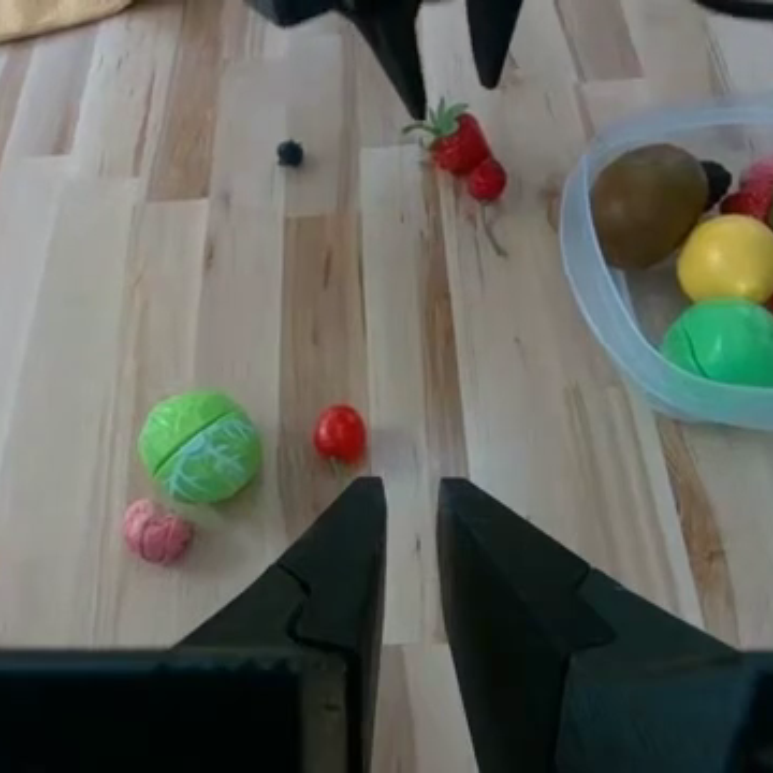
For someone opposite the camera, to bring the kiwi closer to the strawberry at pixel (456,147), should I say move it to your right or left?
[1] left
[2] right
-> [2]
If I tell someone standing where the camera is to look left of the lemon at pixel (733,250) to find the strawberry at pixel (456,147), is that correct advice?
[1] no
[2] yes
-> [2]
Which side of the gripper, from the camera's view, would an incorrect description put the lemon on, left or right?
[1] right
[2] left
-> [2]
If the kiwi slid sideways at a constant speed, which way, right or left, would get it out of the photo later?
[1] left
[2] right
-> [1]
